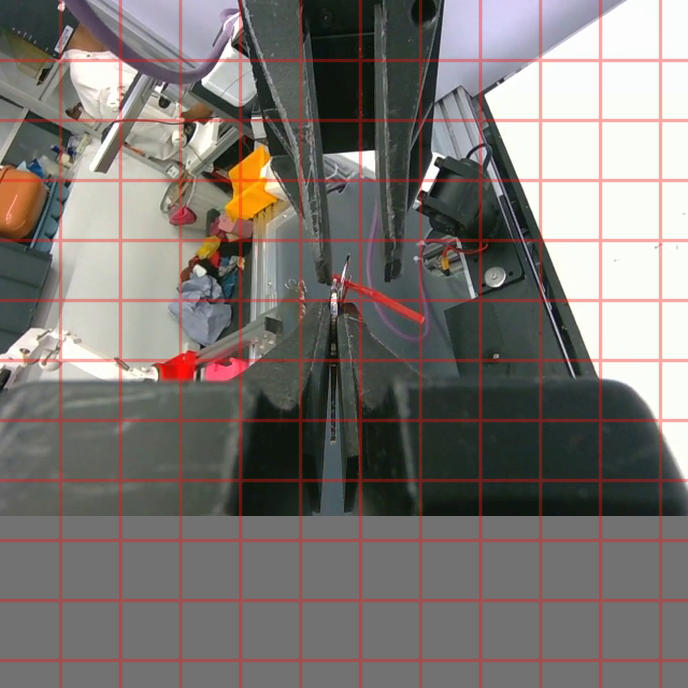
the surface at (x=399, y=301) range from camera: 680 mm
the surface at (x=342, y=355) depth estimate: 101 mm
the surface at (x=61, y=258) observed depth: 2147 mm
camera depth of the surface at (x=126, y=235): 2474 mm
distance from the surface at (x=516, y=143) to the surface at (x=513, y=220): 129 mm
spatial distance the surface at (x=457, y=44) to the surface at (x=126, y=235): 2315 mm
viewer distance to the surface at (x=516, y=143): 637 mm
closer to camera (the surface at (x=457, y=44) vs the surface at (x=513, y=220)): the surface at (x=513, y=220)
